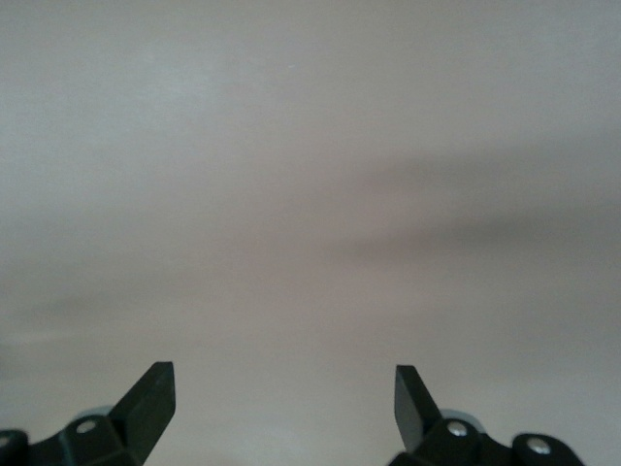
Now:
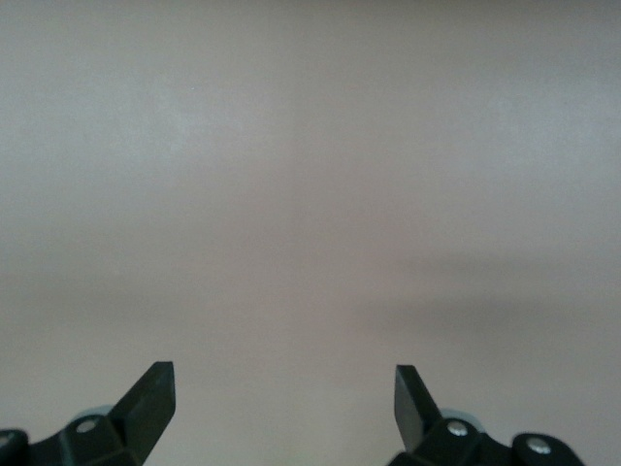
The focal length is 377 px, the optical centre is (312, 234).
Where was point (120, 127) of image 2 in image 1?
[212, 130]
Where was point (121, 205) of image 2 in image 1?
[227, 222]
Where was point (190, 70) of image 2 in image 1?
[289, 42]
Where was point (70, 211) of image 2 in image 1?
[169, 237]
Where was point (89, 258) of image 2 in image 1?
[200, 286]
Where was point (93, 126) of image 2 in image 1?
[179, 134]
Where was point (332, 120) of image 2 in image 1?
[479, 78]
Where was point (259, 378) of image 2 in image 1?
hidden
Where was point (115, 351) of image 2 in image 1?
[244, 379]
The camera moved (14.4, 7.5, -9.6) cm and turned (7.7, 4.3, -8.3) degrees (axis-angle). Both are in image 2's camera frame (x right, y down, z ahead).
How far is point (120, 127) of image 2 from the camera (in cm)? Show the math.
Match in image 1: (212, 130)
Lens distortion: small
Corrected for the turn = (212, 130) rotated by (-7.7, -4.3, 8.3) degrees = (197, 166)
Parallax in x = 197 - 120 = 77 px
Pixels from centre = 197 - 312 = -115 px
Depth = (focal length * move right - pixels from centre * move ahead) / parallax = (377 * 14.4 - (-115) * (-9.6)) / 77 = (5428.8 - 1104) / 77 = 4324.8 / 77 = 56.2 cm
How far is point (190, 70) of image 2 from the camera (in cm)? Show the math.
Match in image 1: (289, 42)
Lens distortion: small
Corrected for the turn = (289, 42) rotated by (-7.7, -4.3, 8.3) degrees = (286, 98)
Parallax in x = 286 - 190 = 96 px
Pixels from centre = 286 - 312 = -26 px
Depth = (focal length * move right - pixels from centre * move ahead) / parallax = (377 * 14.4 - (-26) * (-9.6)) / 96 = (5428.8 - 249.6) / 96 = 5179.2 / 96 = 53.9 cm
